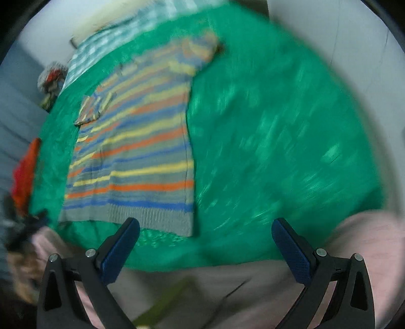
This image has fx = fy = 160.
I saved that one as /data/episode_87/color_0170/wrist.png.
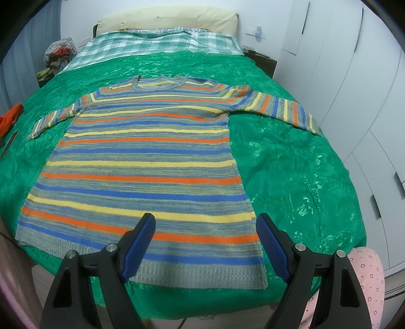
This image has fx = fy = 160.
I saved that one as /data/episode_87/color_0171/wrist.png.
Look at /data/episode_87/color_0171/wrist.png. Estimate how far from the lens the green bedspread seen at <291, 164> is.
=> Roughly 238 millimeters
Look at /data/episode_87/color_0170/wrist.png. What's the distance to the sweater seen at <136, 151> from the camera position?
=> Roughly 237 millimeters
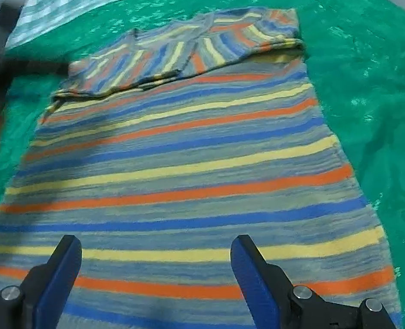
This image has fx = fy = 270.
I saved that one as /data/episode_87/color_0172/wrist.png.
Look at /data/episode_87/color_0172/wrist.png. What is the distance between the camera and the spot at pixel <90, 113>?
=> Roughly 324 millimeters
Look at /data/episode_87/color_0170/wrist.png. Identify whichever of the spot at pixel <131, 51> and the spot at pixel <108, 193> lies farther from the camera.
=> The spot at pixel <131, 51>
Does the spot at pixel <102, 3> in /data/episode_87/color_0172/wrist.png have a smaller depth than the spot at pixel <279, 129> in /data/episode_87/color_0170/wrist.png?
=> No
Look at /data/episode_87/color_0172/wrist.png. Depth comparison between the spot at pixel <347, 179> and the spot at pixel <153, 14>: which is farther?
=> The spot at pixel <153, 14>
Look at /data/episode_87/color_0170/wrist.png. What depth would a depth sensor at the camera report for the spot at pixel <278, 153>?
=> Roughly 168 millimeters
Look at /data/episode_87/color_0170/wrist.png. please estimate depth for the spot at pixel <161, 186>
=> Roughly 204 millimeters
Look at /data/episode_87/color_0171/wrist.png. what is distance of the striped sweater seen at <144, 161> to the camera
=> Roughly 214 millimeters
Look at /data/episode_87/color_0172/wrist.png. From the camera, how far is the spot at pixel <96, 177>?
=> Roughly 236 millimeters
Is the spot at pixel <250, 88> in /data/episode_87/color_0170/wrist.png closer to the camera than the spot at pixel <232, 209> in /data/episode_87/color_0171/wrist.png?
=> No
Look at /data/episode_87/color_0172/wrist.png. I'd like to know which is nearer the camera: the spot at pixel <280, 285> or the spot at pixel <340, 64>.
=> The spot at pixel <280, 285>
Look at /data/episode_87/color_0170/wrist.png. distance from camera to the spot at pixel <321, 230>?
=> Roughly 129 millimeters
